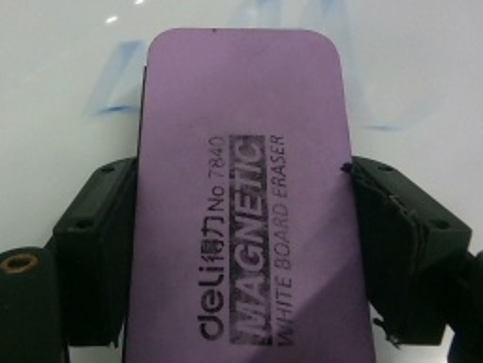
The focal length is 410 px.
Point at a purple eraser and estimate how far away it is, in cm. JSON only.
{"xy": [249, 330], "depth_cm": 7.5}
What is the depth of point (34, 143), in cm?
13.4
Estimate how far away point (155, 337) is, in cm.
7.5
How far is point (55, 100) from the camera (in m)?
0.140
